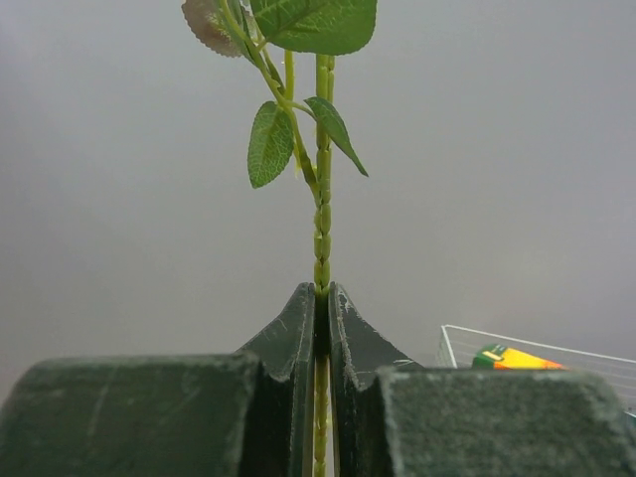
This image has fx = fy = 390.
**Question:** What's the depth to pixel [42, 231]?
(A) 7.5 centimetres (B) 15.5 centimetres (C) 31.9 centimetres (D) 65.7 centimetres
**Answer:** D

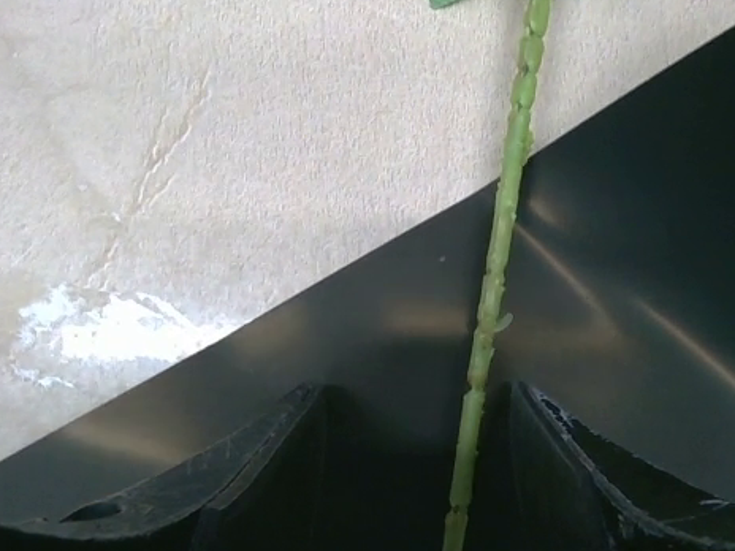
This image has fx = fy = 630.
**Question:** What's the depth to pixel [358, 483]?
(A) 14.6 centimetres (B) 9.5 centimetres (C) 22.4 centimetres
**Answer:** A

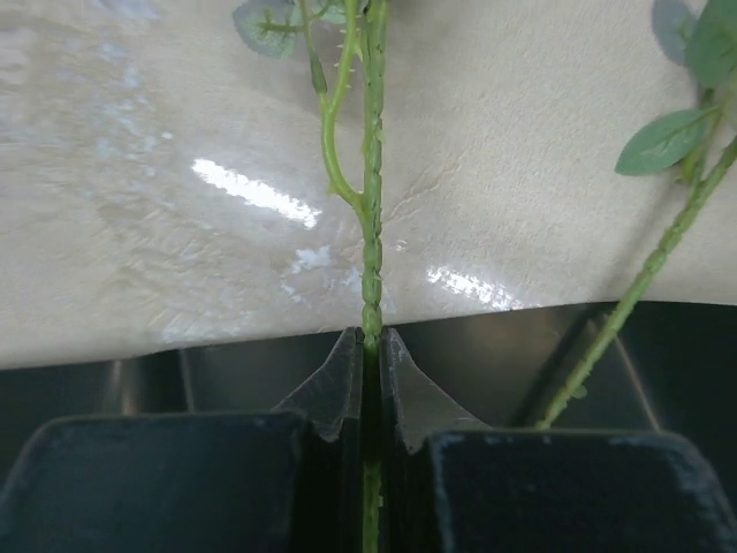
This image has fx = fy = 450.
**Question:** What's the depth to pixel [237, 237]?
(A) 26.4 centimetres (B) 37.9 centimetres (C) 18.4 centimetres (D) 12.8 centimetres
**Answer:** C

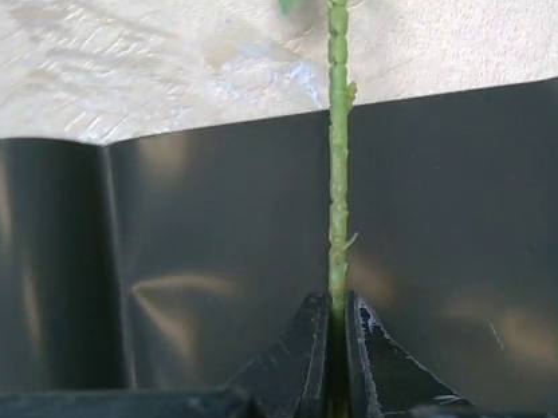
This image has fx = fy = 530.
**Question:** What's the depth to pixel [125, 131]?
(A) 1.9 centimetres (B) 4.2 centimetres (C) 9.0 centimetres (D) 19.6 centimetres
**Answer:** D

